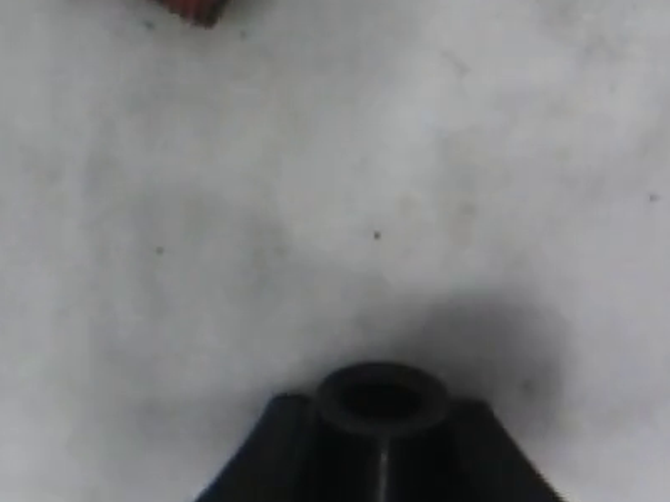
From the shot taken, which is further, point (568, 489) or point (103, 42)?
point (568, 489)

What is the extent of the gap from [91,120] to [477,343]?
0.198ft

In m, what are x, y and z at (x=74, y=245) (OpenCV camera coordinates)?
(-0.034, -0.001, 0.111)

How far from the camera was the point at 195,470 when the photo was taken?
121 millimetres

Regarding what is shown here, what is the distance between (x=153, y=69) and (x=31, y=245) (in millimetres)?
28

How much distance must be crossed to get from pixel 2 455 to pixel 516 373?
2.88 inches

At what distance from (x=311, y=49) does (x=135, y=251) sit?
35 mm

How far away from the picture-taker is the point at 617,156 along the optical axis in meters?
0.11

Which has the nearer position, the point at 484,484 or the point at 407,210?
the point at 484,484

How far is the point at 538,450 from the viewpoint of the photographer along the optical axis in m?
0.12

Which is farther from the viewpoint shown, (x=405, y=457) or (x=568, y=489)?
(x=568, y=489)

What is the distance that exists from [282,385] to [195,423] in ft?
0.04

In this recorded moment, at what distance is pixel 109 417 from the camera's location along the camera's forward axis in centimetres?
11.8

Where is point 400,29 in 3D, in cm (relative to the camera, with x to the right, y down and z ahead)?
(0.8, -2.8, 10.4)

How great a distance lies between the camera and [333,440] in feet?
0.34

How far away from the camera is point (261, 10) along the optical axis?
103 millimetres

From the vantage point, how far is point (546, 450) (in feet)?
0.40

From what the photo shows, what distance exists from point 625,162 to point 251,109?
0.05 meters

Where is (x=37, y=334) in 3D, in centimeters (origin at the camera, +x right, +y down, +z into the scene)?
(-4.0, 1.1, 11.4)

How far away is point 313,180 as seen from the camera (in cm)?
11.0

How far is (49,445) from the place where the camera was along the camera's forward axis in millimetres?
119
